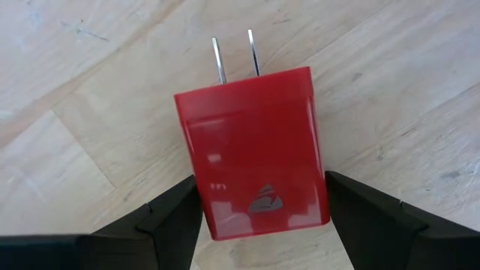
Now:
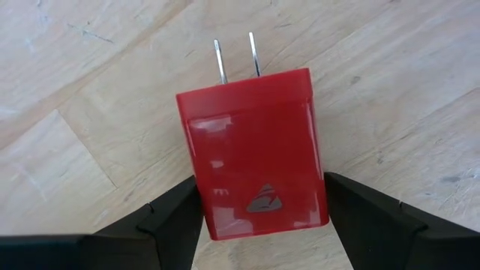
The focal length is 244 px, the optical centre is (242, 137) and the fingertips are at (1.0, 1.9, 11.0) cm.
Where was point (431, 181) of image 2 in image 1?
[431, 177]
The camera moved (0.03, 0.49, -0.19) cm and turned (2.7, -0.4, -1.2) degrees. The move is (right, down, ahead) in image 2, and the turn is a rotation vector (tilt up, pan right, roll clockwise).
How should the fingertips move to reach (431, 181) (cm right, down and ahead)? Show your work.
Same point in image 1: (431, 177)
Lens distortion: small
With the camera's turn undone = (431, 177) rotated by (-2.7, 0.4, 1.2) degrees = (435, 193)
Parallax in y = 193 − 181 = 12 px
Pixels from centre = 193 − 137 = 56 px
Depth = (focal length × move down − pixels from centre × move ahead) ÷ parallax = (244 × 0.49 − 56 × (-0.19)) ÷ 12 = (119.56 − (-10.64)) ÷ 12 = 130.2 ÷ 12 = 10.8 cm
Right of the camera ≈ 8.5 cm
Down from the camera ≈ 2.0 cm
From the fingertips = (right, down, depth) − fingertips = (8.5, 2.0, 10.8) − (1.0, 1.9, 11.0) = (7.5, 0.1, -0.2) cm
Between the fingers? no
